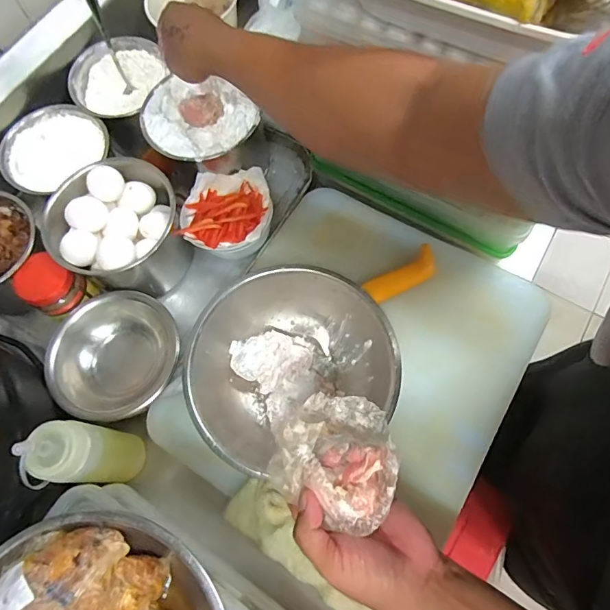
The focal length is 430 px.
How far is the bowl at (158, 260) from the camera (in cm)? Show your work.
Edges: (42, 243), (189, 243)
Real span ≈ 18.4 cm
Span in pixels = 189 - 42 = 147 px
Depth = focal length × real span / span in pixels = 430 × 18.4 / 147 = 53.8 cm
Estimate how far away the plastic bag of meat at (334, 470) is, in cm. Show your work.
Edges: (333, 395), (333, 531)
Real span ≈ 10.9 cm
Span in pixels = 531 - 395 = 136 px
Depth = focal length × real span / span in pixels = 430 × 10.9 / 136 = 34.5 cm
